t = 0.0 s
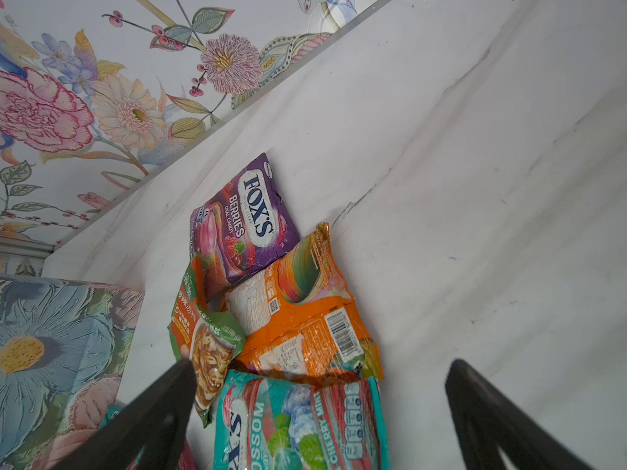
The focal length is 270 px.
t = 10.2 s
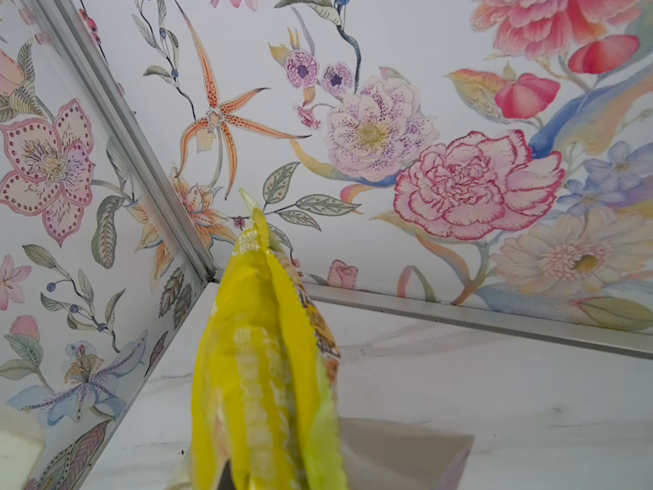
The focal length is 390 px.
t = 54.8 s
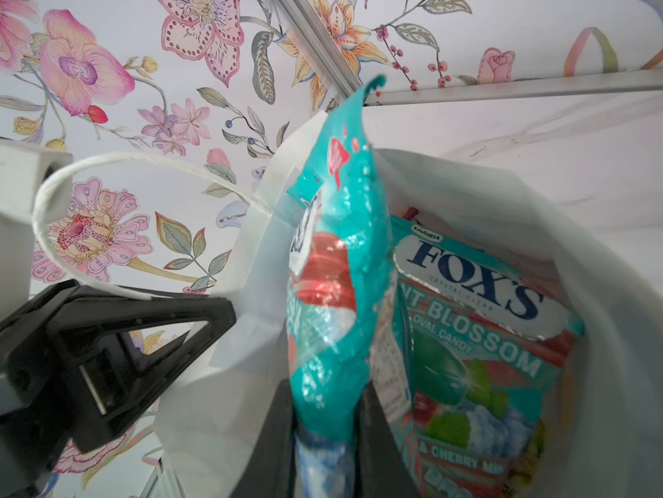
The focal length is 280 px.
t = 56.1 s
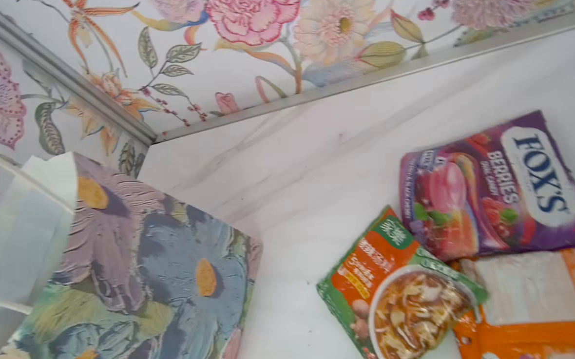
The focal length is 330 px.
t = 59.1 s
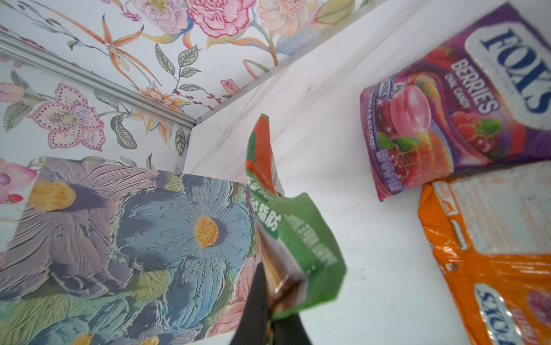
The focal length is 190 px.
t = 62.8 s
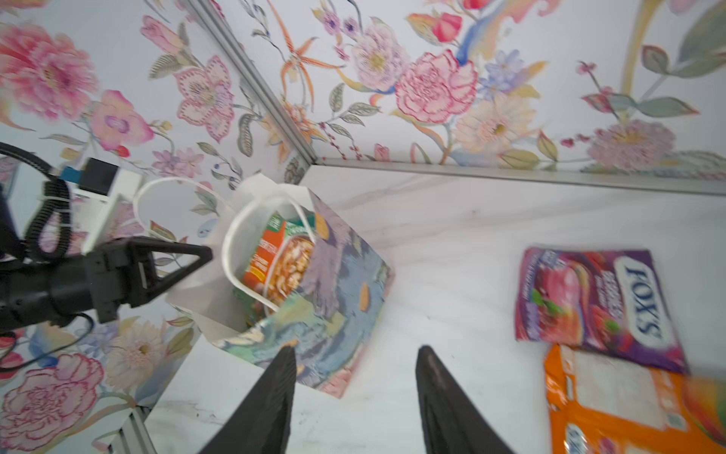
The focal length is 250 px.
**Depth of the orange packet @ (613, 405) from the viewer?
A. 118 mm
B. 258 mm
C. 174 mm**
B.

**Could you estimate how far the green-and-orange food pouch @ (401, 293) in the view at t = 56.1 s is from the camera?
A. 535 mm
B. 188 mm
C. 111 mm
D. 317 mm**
D.

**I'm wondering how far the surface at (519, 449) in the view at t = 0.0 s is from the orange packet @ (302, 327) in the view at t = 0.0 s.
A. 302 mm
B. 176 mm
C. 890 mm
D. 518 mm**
B.

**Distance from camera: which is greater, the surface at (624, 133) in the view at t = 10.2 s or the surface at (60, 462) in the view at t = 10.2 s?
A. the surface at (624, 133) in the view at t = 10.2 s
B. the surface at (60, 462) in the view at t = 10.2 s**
B.

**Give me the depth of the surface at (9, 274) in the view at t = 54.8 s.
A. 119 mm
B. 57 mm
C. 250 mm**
A.

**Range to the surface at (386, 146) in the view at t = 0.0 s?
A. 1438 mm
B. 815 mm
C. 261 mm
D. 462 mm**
C.

